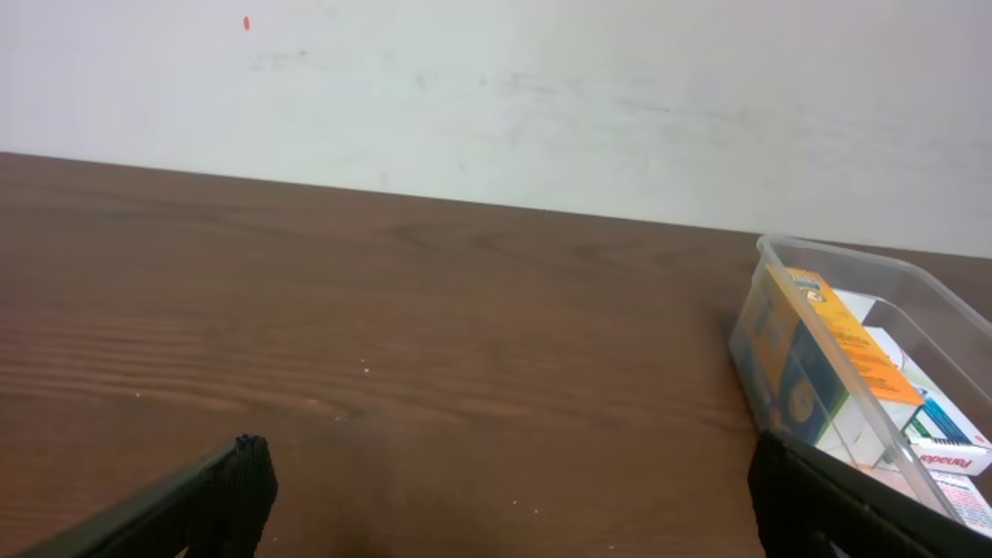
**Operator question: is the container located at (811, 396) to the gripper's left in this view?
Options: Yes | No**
No

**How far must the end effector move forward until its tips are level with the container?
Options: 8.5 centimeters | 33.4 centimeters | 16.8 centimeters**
16.8 centimeters

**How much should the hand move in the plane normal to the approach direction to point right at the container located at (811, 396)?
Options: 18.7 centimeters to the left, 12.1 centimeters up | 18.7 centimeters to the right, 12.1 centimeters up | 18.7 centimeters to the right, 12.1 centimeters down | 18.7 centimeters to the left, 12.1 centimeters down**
18.7 centimeters to the right, 12.1 centimeters down

